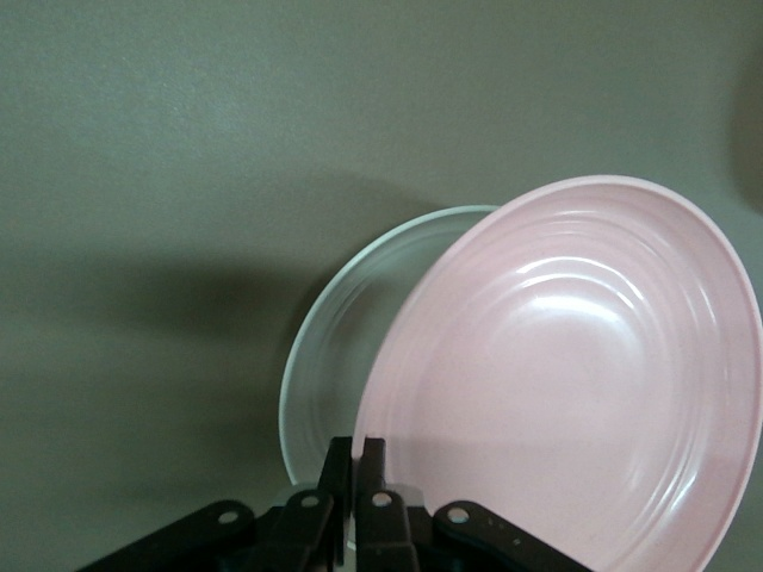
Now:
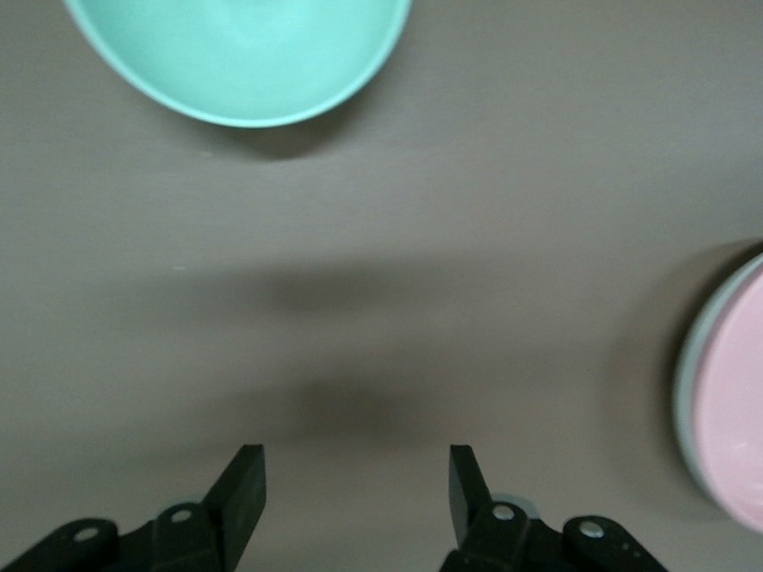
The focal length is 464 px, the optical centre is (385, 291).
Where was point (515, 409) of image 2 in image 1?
[49, 330]
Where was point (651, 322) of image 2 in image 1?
[285, 271]
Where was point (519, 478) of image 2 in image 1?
[35, 433]
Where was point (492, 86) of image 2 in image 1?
out of view
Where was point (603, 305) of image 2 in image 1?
[221, 226]
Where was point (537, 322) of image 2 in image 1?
[111, 214]
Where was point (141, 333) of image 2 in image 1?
out of view
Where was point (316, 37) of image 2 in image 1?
out of view
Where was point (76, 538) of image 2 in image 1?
on the gripper
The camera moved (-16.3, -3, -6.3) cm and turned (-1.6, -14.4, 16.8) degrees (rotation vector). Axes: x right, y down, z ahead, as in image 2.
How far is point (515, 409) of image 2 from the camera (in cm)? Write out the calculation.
Match in image 1: (49, 330)
Lens distortion: small
Without the rotation = (49, 330) rotated by (1.6, 14.4, -16.8) degrees = (221, 380)
Shift in x = 221 - 515 = -294 px
Pixels from centre = 221 - 385 = -164 px
Depth = (focal length × move right - pixels from centre × move ahead) / shift = (464 × (-16.3) - (-164) × (-6.3)) / (-294) = (-7563.2 - 1033.2) / (-294) = -8596.4 / (-294) = 29.2 cm
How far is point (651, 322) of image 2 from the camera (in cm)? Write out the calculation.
Match in image 1: (285, 271)
Lens distortion: small
Without the rotation = (285, 271) rotated by (1.6, 14.4, -16.8) degrees = (398, 271)
Shift in x = 398 - 651 = -253 px
Pixels from centre = 398 - 385 = 13 px
Depth = (focal length × move right - pixels from centre × move ahead) / shift = (464 × (-16.3) - 13 × (-6.3)) / (-253) = (-7563.2 - (-81.9)) / (-253) = -7481.3 / (-253) = 29.6 cm
